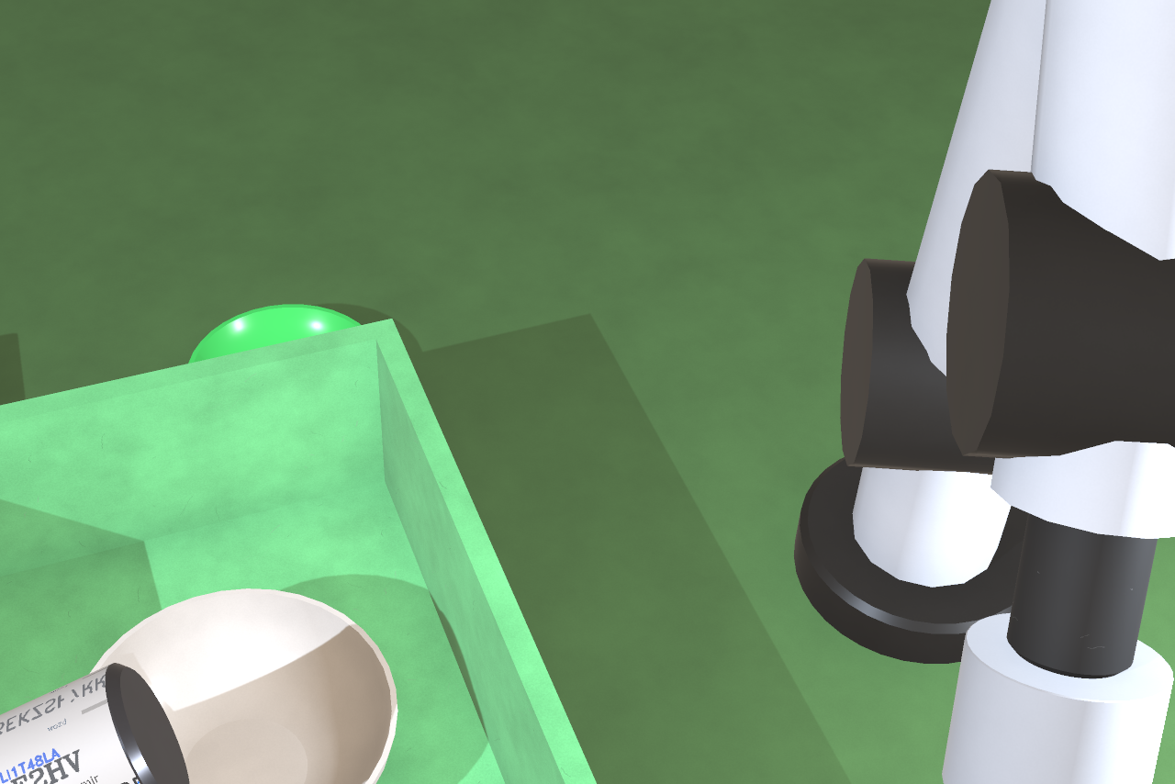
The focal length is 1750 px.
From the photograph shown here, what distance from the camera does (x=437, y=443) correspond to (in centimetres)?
90.8

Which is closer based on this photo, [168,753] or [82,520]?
[168,753]

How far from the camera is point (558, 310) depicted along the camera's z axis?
116.1cm

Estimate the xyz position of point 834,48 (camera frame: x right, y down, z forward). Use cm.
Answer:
(19.7, -27.4, 139.3)

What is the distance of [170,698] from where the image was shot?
91.2 cm

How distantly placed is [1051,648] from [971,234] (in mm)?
162

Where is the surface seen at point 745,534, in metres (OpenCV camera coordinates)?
(0.093, 0.084, 1.030)

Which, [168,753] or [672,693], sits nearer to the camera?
[168,753]

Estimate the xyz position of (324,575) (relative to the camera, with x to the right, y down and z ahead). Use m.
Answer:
(-0.149, 0.104, 0.992)

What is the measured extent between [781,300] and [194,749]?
49.7cm

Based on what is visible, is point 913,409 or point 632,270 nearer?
point 913,409

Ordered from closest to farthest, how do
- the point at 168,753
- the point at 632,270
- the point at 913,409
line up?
the point at 168,753, the point at 913,409, the point at 632,270

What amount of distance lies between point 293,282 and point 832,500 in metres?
0.40

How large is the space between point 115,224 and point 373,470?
0.31 meters

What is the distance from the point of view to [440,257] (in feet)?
3.92

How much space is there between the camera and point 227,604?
917 millimetres

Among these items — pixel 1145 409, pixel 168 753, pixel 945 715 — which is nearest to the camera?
pixel 1145 409

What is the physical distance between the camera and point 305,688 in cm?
92.3

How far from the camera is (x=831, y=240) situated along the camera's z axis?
1224 mm

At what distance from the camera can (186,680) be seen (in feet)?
3.01

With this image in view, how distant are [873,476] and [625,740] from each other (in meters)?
0.19

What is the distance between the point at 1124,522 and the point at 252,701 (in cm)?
48.4

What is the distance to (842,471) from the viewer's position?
1.02 m
